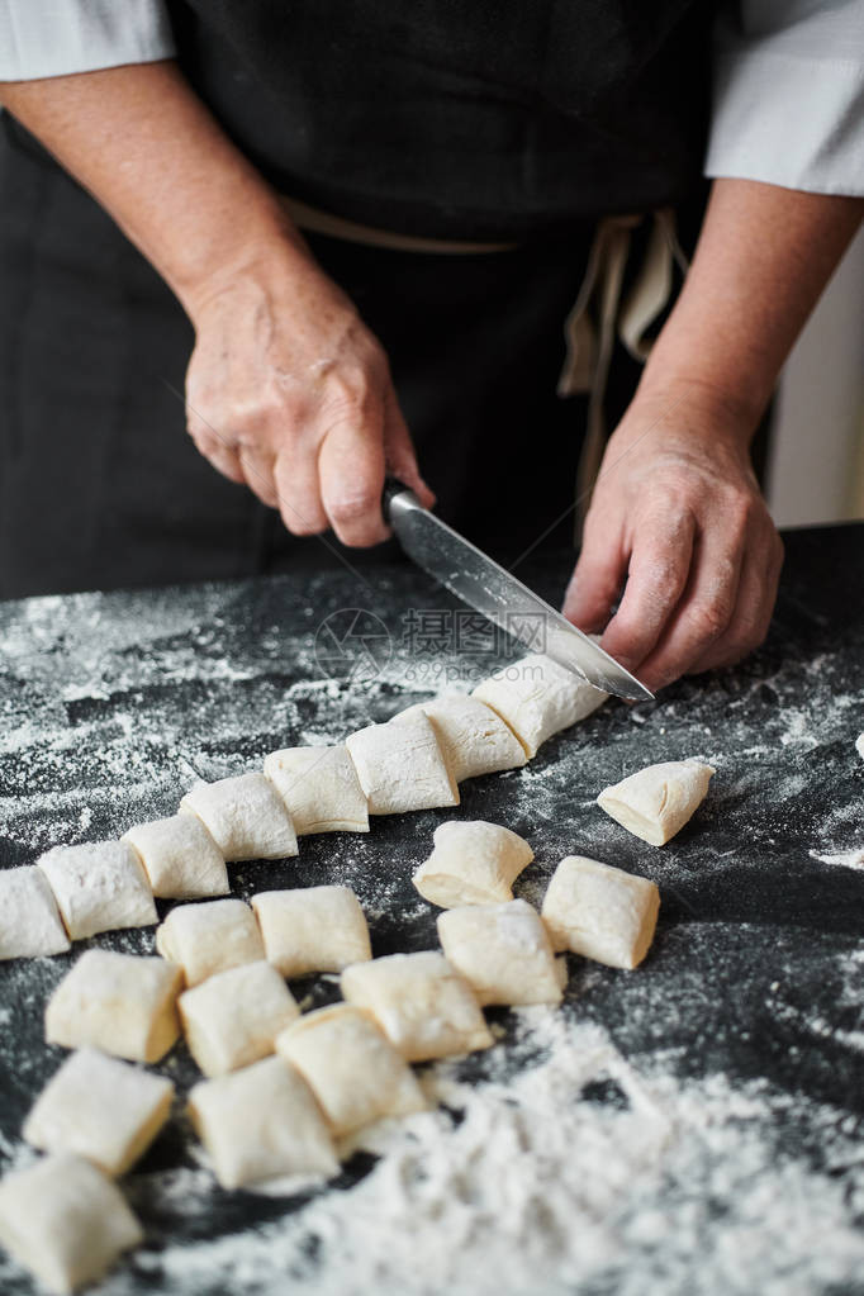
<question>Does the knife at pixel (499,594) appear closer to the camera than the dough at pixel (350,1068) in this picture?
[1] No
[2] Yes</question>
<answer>[1] No</answer>
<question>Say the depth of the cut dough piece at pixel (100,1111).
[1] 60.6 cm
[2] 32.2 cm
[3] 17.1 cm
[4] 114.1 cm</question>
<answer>[1] 60.6 cm</answer>
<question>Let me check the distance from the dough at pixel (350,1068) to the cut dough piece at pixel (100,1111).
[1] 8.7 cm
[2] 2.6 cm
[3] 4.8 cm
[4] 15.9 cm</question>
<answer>[1] 8.7 cm</answer>
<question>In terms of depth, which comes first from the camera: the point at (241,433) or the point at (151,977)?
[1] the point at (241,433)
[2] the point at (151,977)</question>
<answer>[2] the point at (151,977)</answer>
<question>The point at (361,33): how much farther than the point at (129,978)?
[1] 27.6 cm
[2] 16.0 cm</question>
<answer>[2] 16.0 cm</answer>
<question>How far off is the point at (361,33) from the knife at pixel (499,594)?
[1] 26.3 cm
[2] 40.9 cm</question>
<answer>[1] 26.3 cm</answer>
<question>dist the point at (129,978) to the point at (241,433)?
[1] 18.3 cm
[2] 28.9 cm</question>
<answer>[2] 28.9 cm</answer>
